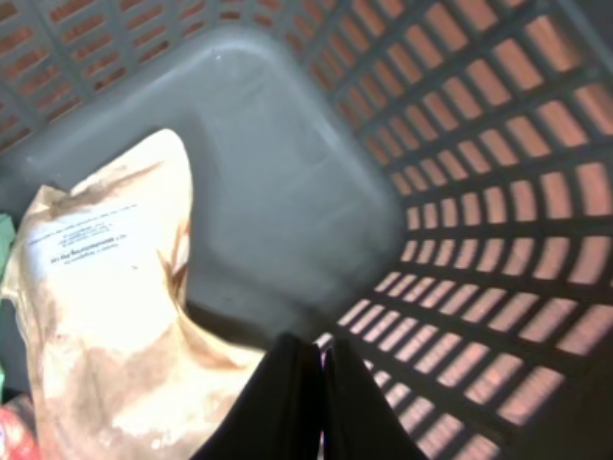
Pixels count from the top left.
Q1. With the gripper opened to 2 cm, will the white label at [81, 243] fit between the fingers?
1. No
2. Yes
A1. 1

Q2. depth from camera for the white label at [81, 243]
1. 15.4 cm
2. 7.5 cm
3. 31.5 cm
4. 64.3 cm
A2. 3

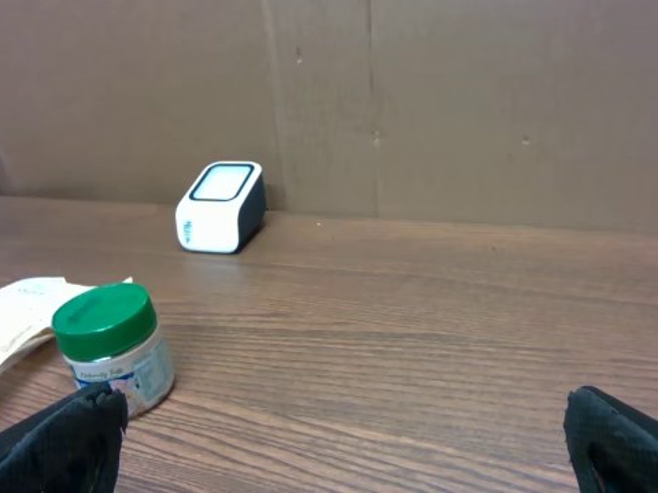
Q3. depth from camera for the jar at [108, 334]
1. 19.7 cm
2. 13.0 cm
3. 45.4 cm
4. 29.9 cm
A3. 4

